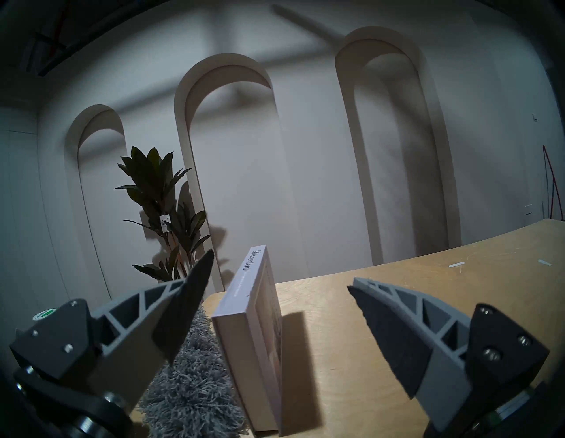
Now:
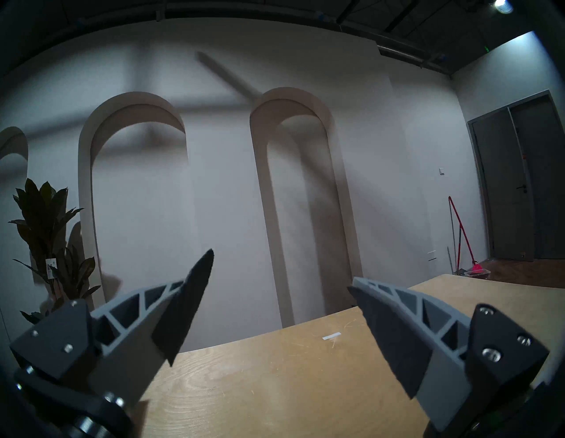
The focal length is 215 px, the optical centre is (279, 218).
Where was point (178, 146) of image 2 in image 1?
[267, 102]
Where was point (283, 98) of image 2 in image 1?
[366, 38]
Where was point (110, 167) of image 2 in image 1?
[206, 130]
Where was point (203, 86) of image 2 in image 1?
[283, 37]
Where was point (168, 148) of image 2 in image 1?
[257, 106]
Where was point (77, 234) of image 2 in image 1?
[186, 192]
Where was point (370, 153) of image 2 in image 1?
[466, 92]
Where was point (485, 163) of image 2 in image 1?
out of view
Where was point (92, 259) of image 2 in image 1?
[203, 212]
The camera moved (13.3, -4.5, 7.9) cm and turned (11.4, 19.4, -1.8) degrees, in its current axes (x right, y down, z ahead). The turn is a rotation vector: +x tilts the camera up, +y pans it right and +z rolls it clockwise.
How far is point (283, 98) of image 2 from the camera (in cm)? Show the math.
In image 1: (366, 38)
Lens distortion: too large to triangulate
Estimated depth ≈ 193.6 cm
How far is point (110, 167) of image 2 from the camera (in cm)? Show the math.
In image 1: (206, 130)
Lens distortion: too large to triangulate
Estimated depth ≈ 151.5 cm
